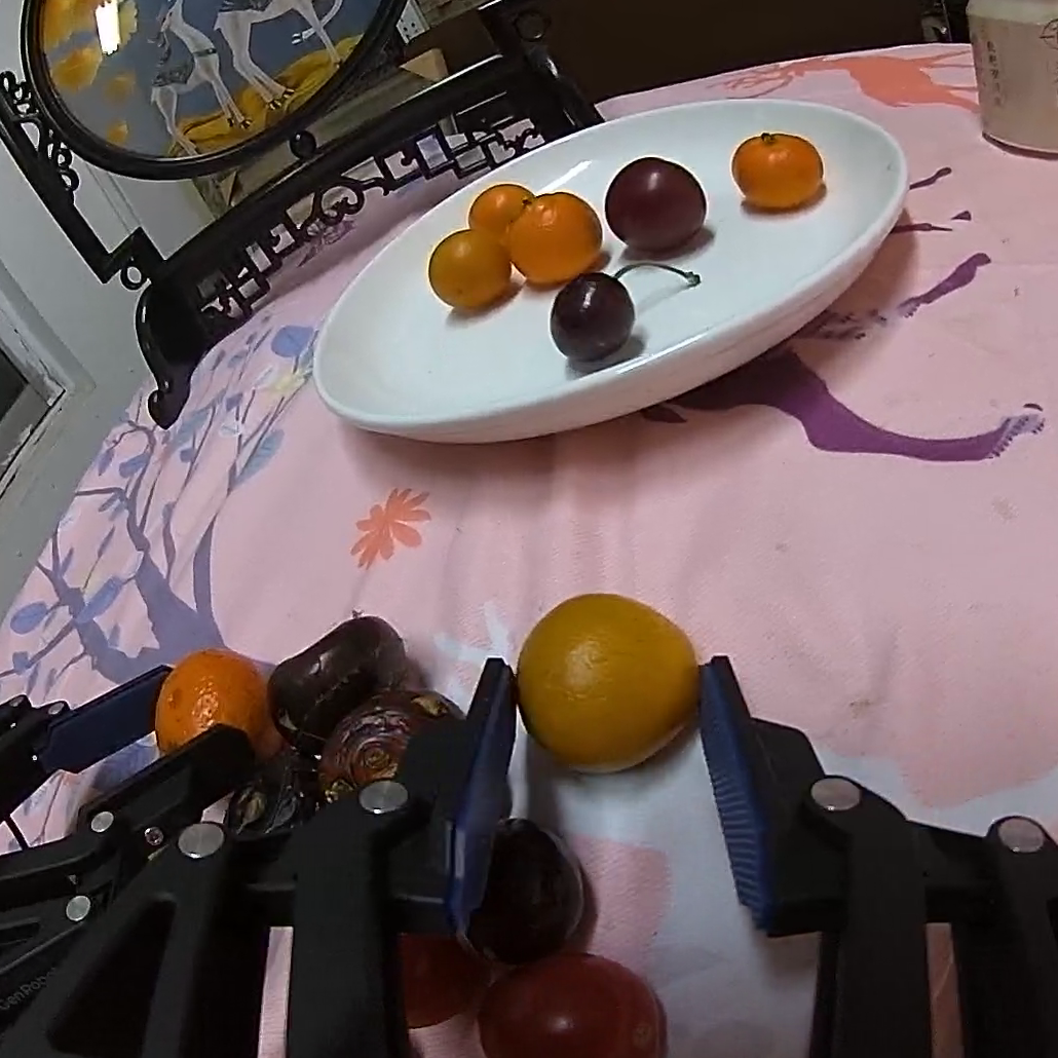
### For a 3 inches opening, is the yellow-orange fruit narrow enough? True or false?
True

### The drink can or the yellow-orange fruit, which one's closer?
The yellow-orange fruit and the drink can differ in depth, and the closer of them is the yellow-orange fruit.

